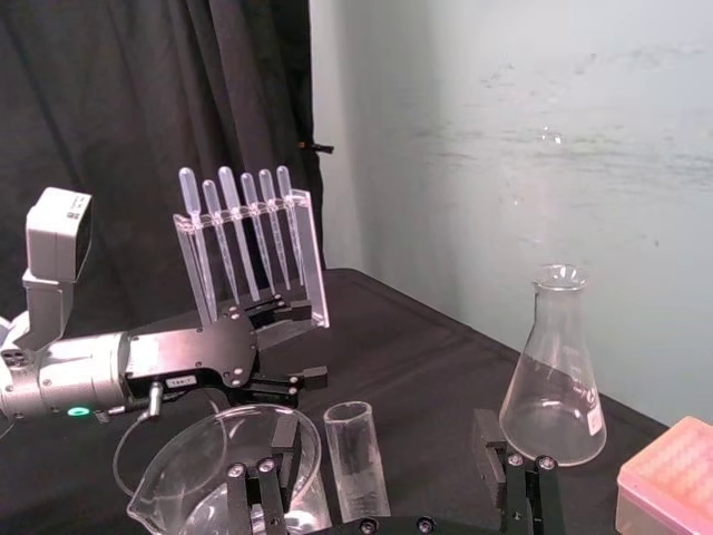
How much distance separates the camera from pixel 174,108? Around 97.8 centimetres
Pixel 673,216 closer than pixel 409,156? Yes
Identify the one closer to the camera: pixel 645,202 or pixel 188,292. Pixel 645,202
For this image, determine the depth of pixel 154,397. Around 31.8 centimetres
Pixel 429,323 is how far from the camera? Around 59.0 centimetres
